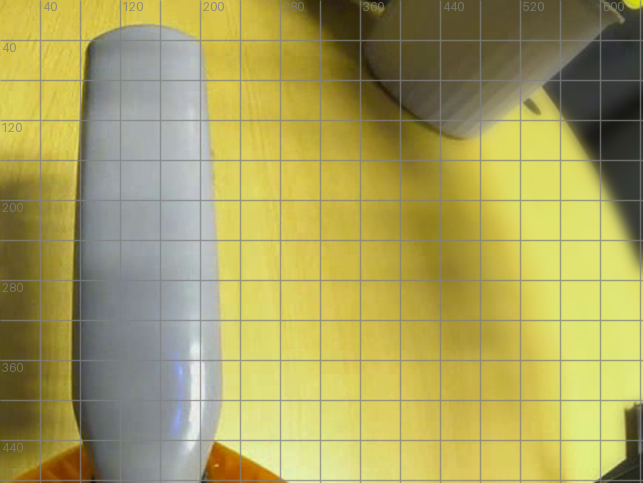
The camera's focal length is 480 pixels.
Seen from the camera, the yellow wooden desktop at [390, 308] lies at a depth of thirty-one centimetres.
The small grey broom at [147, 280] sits nine centimetres from the camera.
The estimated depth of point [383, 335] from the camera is thirty centimetres.
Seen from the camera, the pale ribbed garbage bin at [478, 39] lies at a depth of thirty-five centimetres.
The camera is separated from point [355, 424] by twenty-six centimetres.
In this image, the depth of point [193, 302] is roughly nine centimetres.
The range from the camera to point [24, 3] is twenty-nine centimetres.
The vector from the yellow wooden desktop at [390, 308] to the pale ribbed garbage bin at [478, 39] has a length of twenty-six centimetres.
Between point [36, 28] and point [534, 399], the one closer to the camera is point [36, 28].
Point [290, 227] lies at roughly thirty centimetres from the camera.
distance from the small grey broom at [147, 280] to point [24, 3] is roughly thirty-seven centimetres
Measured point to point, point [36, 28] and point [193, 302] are thirty-four centimetres apart.
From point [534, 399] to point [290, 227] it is twenty-seven centimetres.
